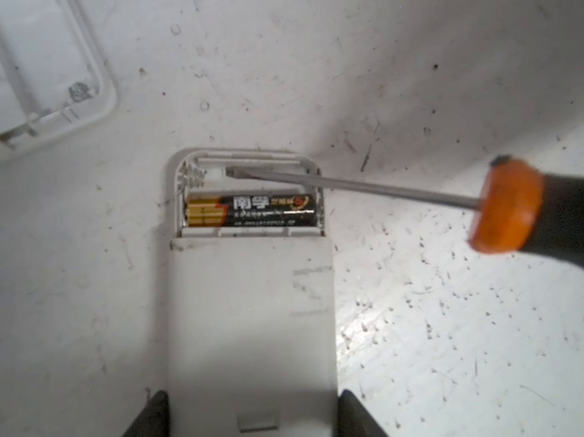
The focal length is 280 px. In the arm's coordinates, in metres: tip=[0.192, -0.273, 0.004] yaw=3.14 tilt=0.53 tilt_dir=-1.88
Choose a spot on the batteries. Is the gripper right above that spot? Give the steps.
Batteries: pixel (250, 210)
Going straight down, the gripper lands at: (249, 405)
Error right in the picture ≈ 0.000 m
Error up in the picture ≈ 0.061 m
Picture right, in the arm's axes = (cos(yaw), sin(yaw)) = (cos(3.14), sin(3.14)) = (-1.000, 0.002)
Picture up, in the arm's axes = (-sin(yaw), cos(yaw)) = (-0.002, -1.000)
Move = error right × picture right + error up × picture up = 0.000 × (-1.000, 0.002) + 0.061 × (-0.002, -1.000) = (0.000, -0.061) m
New position = tip + move = (0.192, -0.273) + (0.000, -0.061) = (0.192, -0.334) m
Distance to move = √(0.000² + (-0.061)²) = 0.061 m
Lined up (within 0.02 m)? 0.061 ≥ 0.02, so no
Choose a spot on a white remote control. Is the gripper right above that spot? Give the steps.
White remote control: pixel (252, 324)
Going straight down, the gripper lands at: (249, 405)
Error right in the picture ≈ -0.001 m
Error up in the picture ≈ 0.027 m
Picture right, in the arm's axes = (cos(yaw), sin(yaw)) = (cos(3.14), sin(3.14)) = (-1.000, 0.002)
Picture up, in the arm's axes = (-sin(yaw), cos(yaw)) = (-0.002, -1.000)
Move = error right × picture right + error up × picture up = -0.001 × (-1.000, 0.002) + 0.027 × (-0.002, -1.000) = (0.001, -0.027) m
New position = tip + move = (0.192, -0.273) + (0.001, -0.027) = (0.193, -0.300) m
Distance to move = √(0.001² + (-0.027)²) = 0.027 m
Lined up (within 0.02 m)? 0.027 ≥ 0.02, so no
